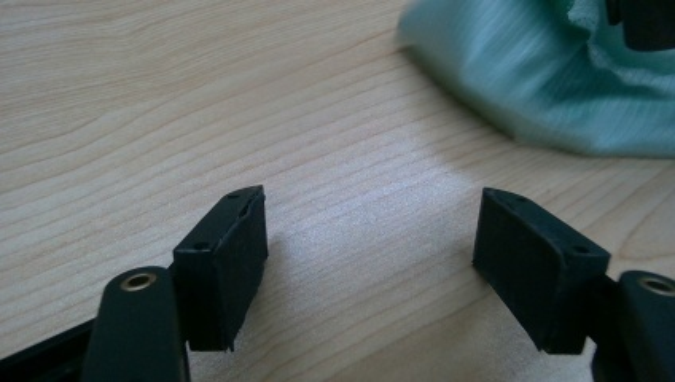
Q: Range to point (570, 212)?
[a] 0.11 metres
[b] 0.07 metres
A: [a]
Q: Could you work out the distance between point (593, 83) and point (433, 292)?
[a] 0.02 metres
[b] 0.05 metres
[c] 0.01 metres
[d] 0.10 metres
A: [d]
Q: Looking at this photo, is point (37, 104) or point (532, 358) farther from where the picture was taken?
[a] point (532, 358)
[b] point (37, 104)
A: [b]
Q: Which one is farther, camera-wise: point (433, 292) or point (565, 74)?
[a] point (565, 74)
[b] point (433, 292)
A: [a]
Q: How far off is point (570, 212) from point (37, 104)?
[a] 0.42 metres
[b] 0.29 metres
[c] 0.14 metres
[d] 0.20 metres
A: [d]
